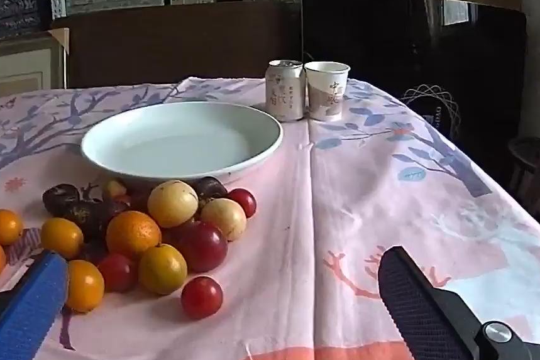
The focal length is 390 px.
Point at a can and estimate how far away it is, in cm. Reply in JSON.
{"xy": [283, 79], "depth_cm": 58.3}
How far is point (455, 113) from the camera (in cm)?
128.9
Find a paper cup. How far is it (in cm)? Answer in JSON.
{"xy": [325, 76], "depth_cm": 56.7}
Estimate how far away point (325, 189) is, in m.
0.408
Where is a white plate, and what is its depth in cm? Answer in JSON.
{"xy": [192, 138], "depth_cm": 54.1}
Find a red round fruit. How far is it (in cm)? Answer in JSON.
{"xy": [203, 294], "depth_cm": 24.9}
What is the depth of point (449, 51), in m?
1.225
